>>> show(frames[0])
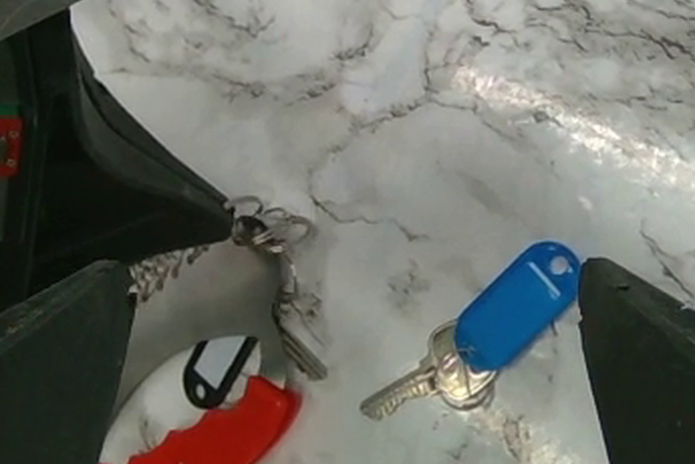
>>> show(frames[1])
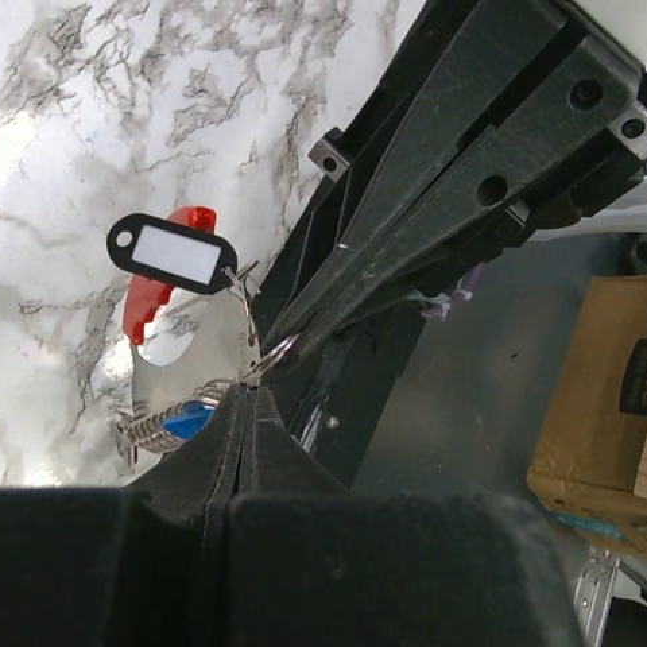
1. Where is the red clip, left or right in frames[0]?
left
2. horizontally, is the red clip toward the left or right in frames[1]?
left
